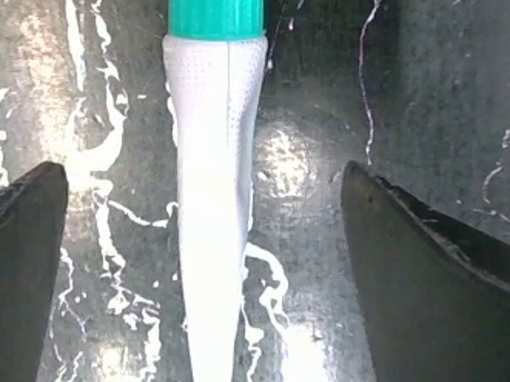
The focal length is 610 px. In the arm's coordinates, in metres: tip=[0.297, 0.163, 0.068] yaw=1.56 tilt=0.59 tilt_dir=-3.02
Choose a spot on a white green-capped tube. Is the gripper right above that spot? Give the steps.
White green-capped tube: pixel (218, 159)
Going straight down, the gripper lands at: (217, 141)
Error right in the image ≈ 0.000 m
Error up in the image ≈ -0.006 m
Image right, in the arm's axes = (cos(yaw), sin(yaw)) = (cos(1.56), sin(1.56)) = (0.011, 1.000)
Image up, in the arm's axes = (-sin(yaw), cos(yaw)) = (-1.000, 0.011)
Move = error right · image right + error up · image up = 0.000 · (0.011, 1.000) + (-0.006) · (-1.000, 0.011) = (0.006, 0.000) m
Target = tip + move = (0.297, 0.163) + (0.006, 0.000) = (0.303, 0.163) m
Length of the move = √(0.006² + 0.000²) = 0.006 m
Lined up (within 0.02 m)? 0.006 < 0.02, so yes
